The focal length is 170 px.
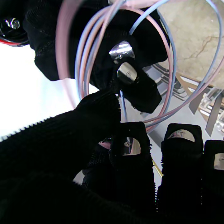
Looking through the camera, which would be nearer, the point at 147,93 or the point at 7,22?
the point at 147,93

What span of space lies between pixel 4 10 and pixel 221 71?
469 millimetres

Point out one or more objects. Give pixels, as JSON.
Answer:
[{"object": "pink-and-blue cable", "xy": [171, 63]}]

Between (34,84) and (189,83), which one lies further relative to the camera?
(34,84)

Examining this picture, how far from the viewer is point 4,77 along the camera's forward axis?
4.538 ft

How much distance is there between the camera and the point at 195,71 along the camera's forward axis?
56.9 cm

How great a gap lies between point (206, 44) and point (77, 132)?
0.41m

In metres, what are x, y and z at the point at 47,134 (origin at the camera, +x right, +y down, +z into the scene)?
(-0.021, 0.008, 0.063)

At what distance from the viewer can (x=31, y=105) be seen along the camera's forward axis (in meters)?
1.59

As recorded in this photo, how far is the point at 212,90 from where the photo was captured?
23.36 inches

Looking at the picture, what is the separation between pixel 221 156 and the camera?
2.91 inches

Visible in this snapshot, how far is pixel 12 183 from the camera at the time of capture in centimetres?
4.8

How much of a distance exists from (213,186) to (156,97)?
93 millimetres

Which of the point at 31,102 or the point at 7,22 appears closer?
the point at 7,22

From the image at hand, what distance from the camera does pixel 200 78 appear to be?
0.59m

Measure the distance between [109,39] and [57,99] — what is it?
5.258 ft

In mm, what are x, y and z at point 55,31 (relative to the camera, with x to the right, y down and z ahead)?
(-42, -62, 142)

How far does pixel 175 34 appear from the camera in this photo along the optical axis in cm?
44.5
